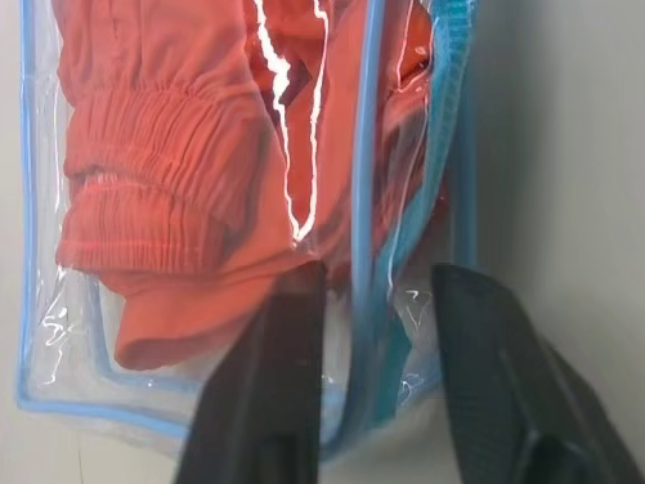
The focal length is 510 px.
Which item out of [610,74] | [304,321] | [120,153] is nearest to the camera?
[304,321]

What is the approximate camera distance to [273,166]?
0.375 feet

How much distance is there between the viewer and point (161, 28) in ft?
0.429

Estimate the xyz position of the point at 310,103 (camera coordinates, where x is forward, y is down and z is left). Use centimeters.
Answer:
(10.6, -2.9, 0.2)

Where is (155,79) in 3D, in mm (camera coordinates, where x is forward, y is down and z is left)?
(131, -41, 42)

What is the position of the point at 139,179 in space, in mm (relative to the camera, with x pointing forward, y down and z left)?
(131, -16, 46)

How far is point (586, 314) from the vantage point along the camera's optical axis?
0.100 meters

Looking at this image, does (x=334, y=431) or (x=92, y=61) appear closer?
(x=334, y=431)

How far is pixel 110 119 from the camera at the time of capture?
14.0 cm

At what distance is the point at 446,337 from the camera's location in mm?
81

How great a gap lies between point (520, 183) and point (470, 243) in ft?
0.058

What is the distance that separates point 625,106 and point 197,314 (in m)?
0.106

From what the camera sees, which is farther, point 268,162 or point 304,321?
point 268,162

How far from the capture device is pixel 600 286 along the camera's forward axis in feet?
0.323

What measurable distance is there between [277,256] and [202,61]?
0.170 ft

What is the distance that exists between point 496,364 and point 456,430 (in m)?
0.018

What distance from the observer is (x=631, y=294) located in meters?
0.094

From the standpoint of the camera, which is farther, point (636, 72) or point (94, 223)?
point (94, 223)

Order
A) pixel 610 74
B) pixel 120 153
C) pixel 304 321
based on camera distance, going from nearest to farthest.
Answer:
pixel 304 321 → pixel 610 74 → pixel 120 153

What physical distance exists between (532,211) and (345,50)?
5.2cm

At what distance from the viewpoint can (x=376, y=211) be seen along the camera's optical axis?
0.287 feet

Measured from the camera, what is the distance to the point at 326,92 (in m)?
0.103
